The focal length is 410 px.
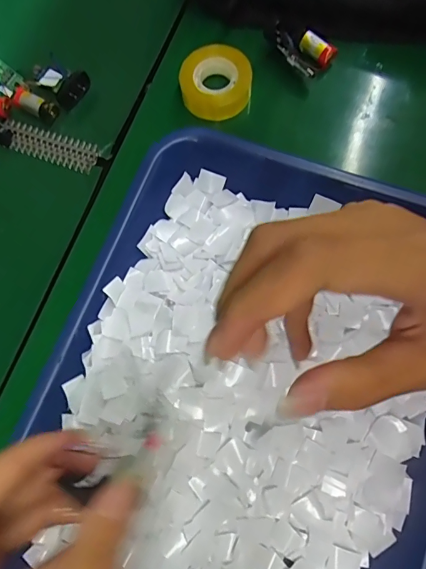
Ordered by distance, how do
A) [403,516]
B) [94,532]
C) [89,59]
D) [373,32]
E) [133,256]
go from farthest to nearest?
1. [89,59]
2. [373,32]
3. [133,256]
4. [403,516]
5. [94,532]

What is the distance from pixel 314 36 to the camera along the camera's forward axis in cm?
32.9

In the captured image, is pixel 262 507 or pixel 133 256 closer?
pixel 262 507

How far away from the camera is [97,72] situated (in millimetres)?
442

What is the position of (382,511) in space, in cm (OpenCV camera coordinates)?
(9.9, 13.2, 23.8)

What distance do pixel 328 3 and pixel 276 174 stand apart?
0.546 ft

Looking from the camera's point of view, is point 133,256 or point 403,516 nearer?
point 403,516

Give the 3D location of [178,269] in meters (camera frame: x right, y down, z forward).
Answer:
(-0.024, -0.011, 0.282)

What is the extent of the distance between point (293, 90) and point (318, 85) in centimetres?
2.2

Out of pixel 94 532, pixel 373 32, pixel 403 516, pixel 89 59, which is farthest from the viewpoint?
pixel 89 59

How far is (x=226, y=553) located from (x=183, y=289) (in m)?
0.166

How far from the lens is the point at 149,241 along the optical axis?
0.291 meters

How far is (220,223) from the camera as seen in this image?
0.296m

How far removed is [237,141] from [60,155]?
14.9 cm

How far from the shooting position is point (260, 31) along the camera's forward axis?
0.335 metres

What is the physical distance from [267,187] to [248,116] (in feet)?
0.353

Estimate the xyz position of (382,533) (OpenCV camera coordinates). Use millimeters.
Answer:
(99, 145, 237)

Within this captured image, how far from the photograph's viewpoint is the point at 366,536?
24.0cm

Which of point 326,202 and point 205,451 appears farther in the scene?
point 326,202

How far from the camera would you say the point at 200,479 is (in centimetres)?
25.3

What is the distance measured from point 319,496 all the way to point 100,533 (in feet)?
0.489

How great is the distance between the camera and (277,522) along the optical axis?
0.249m

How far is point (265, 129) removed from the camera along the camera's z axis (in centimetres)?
37.5
